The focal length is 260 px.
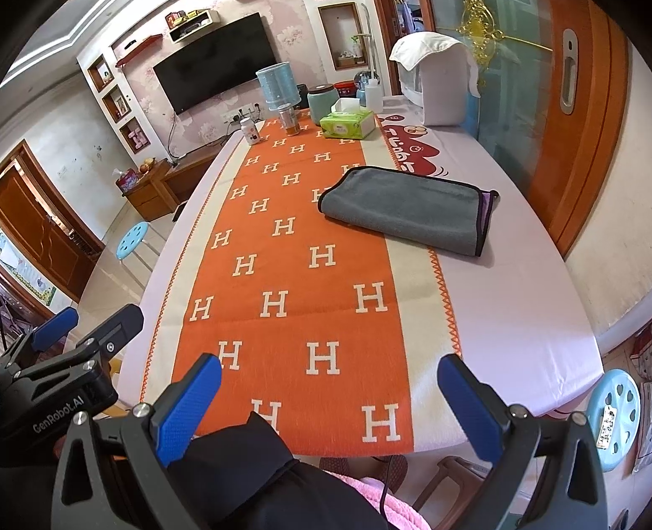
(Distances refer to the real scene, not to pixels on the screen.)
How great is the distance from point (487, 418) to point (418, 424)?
0.746 ft

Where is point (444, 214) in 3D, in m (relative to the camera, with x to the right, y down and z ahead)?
(0.206, -0.091, 0.411)

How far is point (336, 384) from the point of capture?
0.296 m

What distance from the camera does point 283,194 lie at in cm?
57.9

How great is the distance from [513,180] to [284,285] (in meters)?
0.625

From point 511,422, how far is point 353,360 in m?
0.266

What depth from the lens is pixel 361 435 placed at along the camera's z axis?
0.249 meters

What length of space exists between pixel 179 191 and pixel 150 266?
897 millimetres

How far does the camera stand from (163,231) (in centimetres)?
214.0

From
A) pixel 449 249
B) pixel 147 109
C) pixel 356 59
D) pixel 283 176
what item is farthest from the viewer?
pixel 147 109

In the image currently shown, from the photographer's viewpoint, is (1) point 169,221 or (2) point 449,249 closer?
(2) point 449,249

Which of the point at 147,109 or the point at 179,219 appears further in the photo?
the point at 147,109

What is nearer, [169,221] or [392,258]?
[392,258]

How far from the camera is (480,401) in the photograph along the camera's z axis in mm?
70

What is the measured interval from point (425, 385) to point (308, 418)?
15.0 cm

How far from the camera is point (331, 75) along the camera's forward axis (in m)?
1.737

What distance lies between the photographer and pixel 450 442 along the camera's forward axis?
0.217m

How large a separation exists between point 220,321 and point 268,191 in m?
0.343

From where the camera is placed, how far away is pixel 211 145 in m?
2.195

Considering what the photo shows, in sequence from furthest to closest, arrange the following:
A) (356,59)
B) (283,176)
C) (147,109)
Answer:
(147,109), (356,59), (283,176)

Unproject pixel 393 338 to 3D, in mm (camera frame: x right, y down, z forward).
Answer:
(87, 95, 317)

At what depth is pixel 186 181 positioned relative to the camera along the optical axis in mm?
2195

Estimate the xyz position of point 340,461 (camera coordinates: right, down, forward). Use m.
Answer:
(0.054, 0.746, 0.770)
